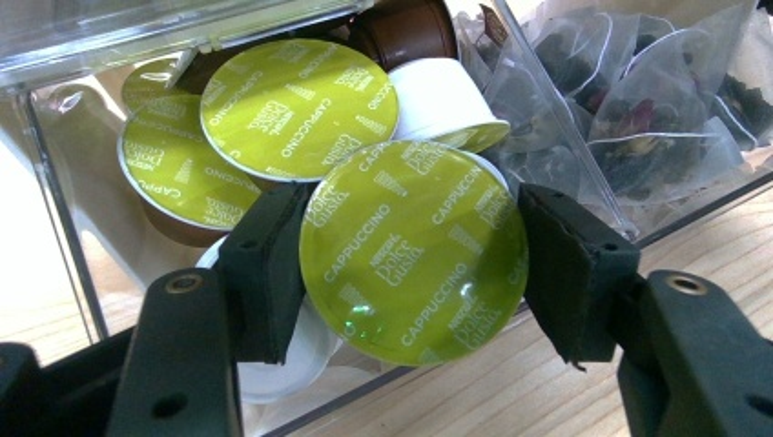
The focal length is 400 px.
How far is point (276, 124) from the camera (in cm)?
10.1
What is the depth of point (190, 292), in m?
0.07
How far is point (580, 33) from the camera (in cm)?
17.2
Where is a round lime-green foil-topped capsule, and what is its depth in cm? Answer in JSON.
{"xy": [414, 250], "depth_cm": 8.1}
